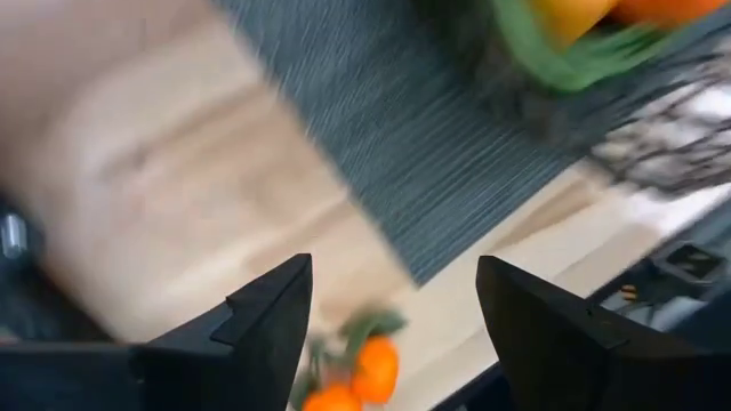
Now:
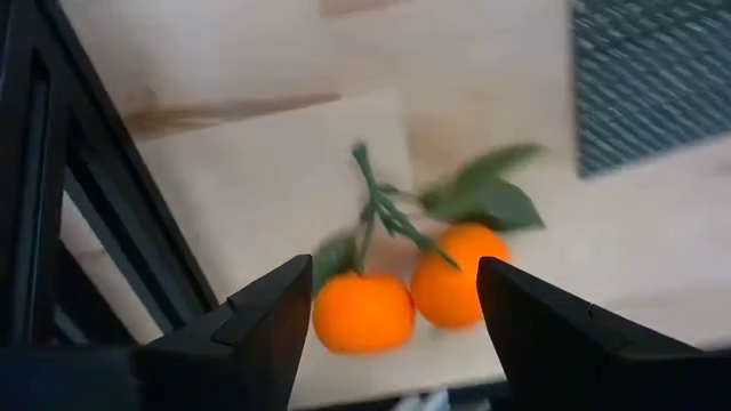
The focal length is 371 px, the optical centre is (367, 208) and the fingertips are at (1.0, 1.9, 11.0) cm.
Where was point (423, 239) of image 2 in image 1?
[349, 358]
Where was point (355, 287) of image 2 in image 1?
[321, 399]
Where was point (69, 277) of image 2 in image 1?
out of view
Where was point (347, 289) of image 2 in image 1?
[317, 401]
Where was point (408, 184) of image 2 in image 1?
[327, 329]
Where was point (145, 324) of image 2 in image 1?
out of view
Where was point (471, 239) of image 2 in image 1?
[374, 349]
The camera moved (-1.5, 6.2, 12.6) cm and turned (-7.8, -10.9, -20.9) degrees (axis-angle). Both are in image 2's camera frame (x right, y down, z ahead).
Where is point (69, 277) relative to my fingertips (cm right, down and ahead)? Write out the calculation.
Match in image 1: out of view, so can't triangulate
Depth by eye: about 15.6 cm
Right of the camera: about -12.8 cm
Down from the camera: about 3.0 cm
From the fingertips = (right, down, depth) - fingertips = (-12.8, 3.0, 15.6) - (1.0, 1.9, 11.0) = (-13.8, 1.1, 4.6) cm
Between the fingers? no
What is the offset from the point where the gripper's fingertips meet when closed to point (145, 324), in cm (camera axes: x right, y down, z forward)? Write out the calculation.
Match in image 1: out of view, so can't triangulate
Depth by eye: about 18.3 cm
Right of the camera: about -11.1 cm
Down from the camera: about 5.8 cm
From the fingertips = (right, down, depth) - fingertips = (-11.1, 5.8, 18.3) - (1.0, 1.9, 11.0) = (-12.1, 3.9, 7.3) cm
Between the fingers? no
